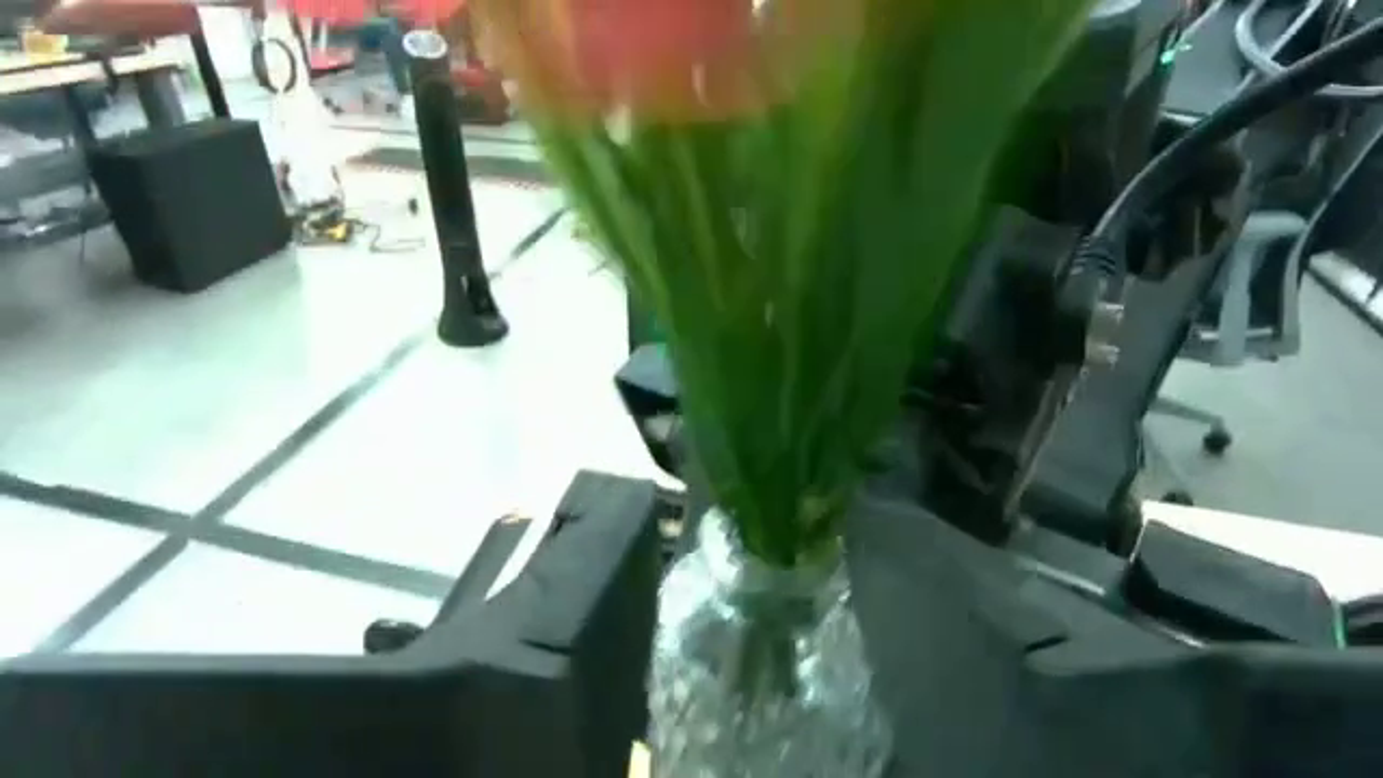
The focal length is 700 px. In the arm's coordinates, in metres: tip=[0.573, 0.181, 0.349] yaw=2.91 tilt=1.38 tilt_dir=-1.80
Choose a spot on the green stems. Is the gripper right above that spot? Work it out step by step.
Green stems: pixel (800, 325)
Where the gripper would land: (754, 682)
Offset right in the picture: about 0.007 m
Offset up in the picture: about 0.019 m
Picture right, in the arm's axes = (cos(yaw), sin(yaw)) = (cos(2.91), sin(2.91)) = (-0.973, 0.230)
Picture up, in the arm's axes = (-sin(yaw), cos(yaw)) = (-0.230, -0.973)
Move = offset right * picture right + offset up * picture up = 0.007 * (-0.973, 0.230) + 0.019 * (-0.230, -0.973) = (-0.011, -0.017) m
Goal = tip + move = (0.573, 0.181) + (-0.011, -0.017) = (0.562, 0.164) m
Distance to move = sqrt((-0.011)^2 + (-0.017)^2) = 0.02025 m
Lined up (within 0.02 m)? 0.02025 >= 0.02, so no
